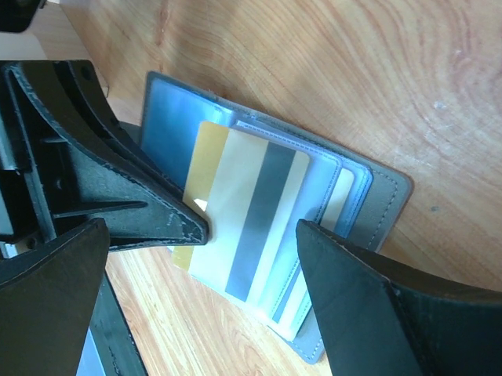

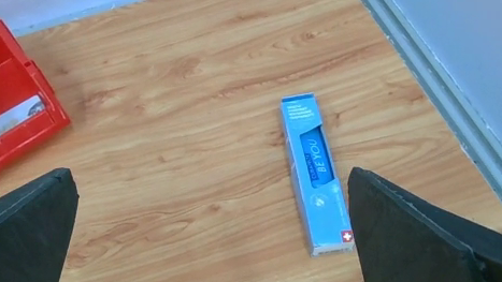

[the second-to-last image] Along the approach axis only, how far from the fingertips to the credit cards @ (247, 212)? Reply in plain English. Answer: The along-axis distance from the fingertips to the credit cards @ (247, 212) works out to 0.013 metres.
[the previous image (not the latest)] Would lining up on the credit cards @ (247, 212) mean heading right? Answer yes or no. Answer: yes
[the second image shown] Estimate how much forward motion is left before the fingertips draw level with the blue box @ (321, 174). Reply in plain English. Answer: Depth-wise, along the approach, the blue box @ (321, 174) lies in front of the fingers by 0.172 metres.
